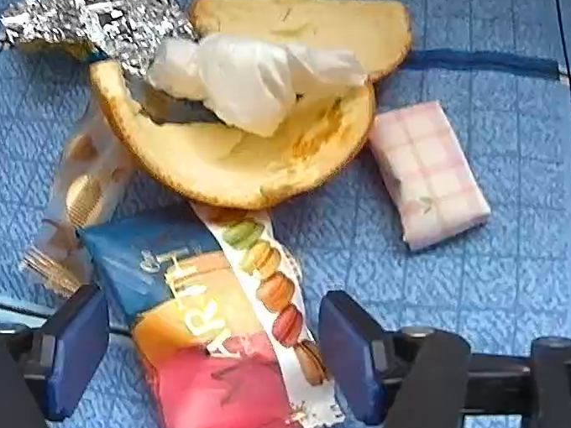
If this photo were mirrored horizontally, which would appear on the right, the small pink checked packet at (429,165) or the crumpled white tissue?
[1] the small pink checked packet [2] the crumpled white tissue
[2] the crumpled white tissue
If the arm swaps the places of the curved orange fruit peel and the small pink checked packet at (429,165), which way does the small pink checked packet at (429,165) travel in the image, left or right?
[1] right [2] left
[2] left
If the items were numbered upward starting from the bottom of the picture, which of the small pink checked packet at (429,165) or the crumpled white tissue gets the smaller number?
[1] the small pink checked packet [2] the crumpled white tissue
[1] the small pink checked packet
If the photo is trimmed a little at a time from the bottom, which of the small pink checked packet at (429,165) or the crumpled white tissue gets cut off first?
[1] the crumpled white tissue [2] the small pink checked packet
[2] the small pink checked packet
